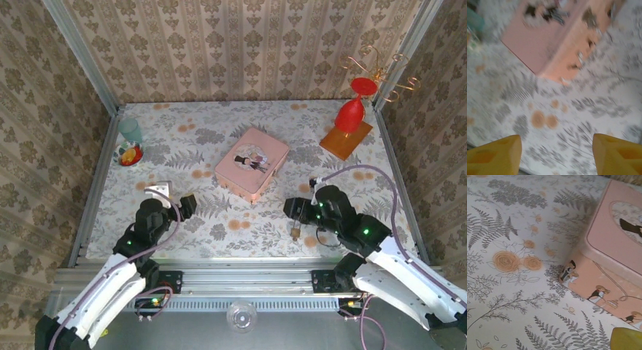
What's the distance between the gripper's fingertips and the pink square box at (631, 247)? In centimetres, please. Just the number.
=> 20
